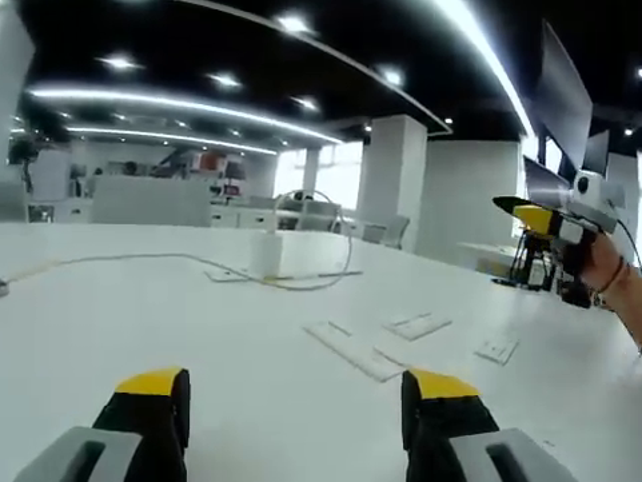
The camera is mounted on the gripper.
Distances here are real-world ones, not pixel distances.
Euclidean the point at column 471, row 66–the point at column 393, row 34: 37 inches.
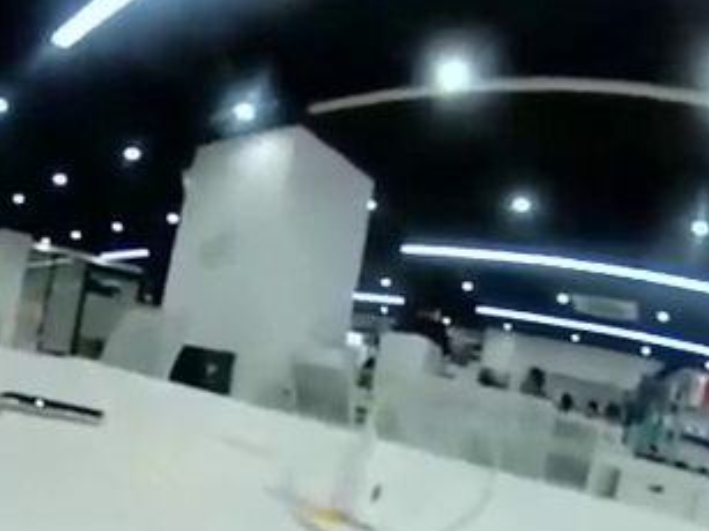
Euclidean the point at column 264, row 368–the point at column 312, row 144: 61 inches.
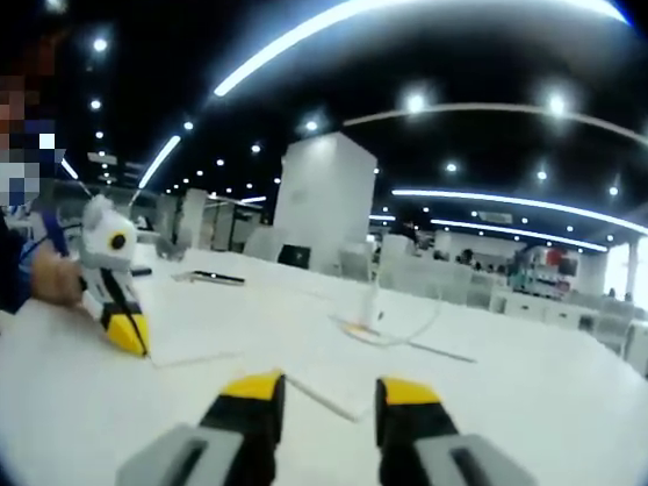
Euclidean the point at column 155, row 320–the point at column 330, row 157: 118 inches.
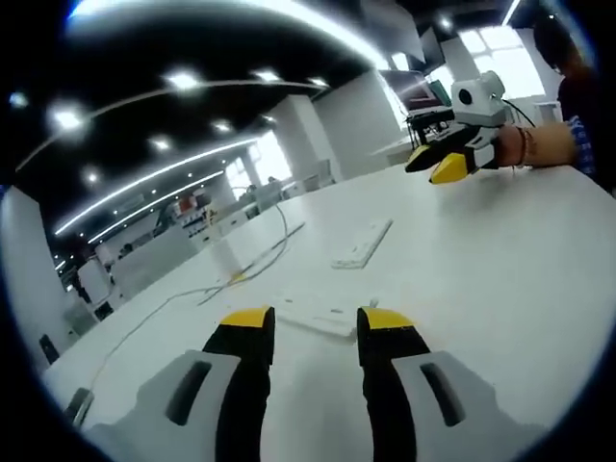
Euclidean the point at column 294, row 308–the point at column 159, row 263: 36 inches.
